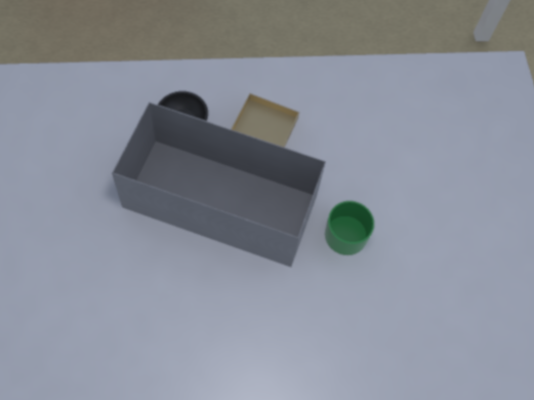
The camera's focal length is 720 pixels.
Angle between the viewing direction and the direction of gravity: 25°
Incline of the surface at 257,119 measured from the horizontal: 0°
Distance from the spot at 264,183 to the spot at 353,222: 0.161 meters
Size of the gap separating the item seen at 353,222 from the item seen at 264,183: 0.029 meters
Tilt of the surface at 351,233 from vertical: 90°
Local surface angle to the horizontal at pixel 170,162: 0°
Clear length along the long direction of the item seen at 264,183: 0.290 meters
